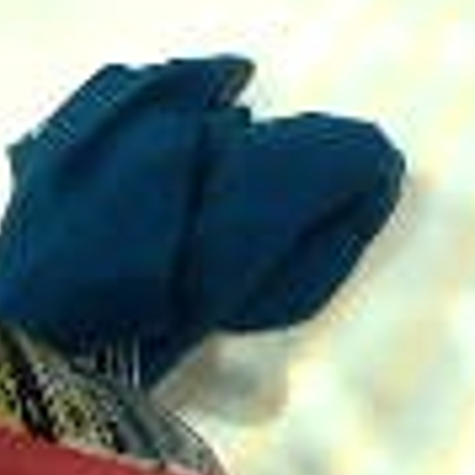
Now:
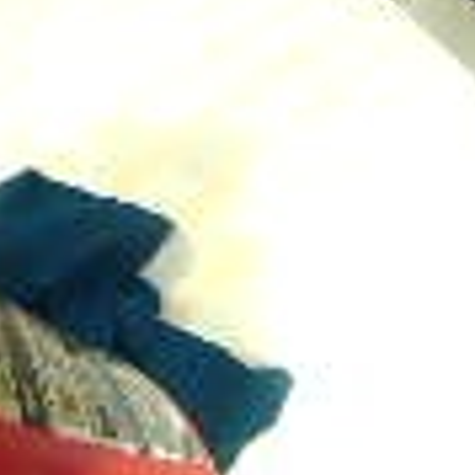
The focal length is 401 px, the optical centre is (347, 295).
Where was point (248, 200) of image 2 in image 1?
[321, 32]
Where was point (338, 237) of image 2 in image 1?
[421, 42]
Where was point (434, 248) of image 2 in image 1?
out of view
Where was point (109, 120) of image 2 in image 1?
[180, 17]
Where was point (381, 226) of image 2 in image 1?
[463, 28]
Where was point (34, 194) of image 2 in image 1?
[123, 77]
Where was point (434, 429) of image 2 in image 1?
out of view
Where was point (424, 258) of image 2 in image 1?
out of view
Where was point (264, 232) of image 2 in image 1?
[343, 51]
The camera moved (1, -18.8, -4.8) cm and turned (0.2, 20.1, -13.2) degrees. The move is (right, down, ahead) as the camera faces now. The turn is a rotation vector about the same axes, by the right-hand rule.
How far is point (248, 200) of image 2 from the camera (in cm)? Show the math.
Same point in image 1: (321, 32)
Lens distortion: too large to triangulate
Estimated depth: about 40.0 cm
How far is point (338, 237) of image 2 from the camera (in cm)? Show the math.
Same point in image 1: (421, 42)
Lens distortion: too large to triangulate
Estimated depth: about 43.2 cm
